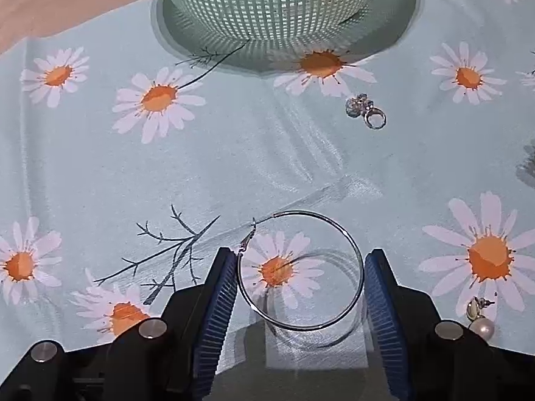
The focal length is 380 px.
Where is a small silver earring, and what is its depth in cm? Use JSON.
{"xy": [366, 109], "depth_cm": 21.5}
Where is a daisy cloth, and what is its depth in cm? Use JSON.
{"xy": [68, 147], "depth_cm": 20.2}
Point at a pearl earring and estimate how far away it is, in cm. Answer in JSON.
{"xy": [480, 322], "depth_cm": 14.5}
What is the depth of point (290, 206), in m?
0.185
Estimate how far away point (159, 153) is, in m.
0.200
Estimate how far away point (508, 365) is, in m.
0.066
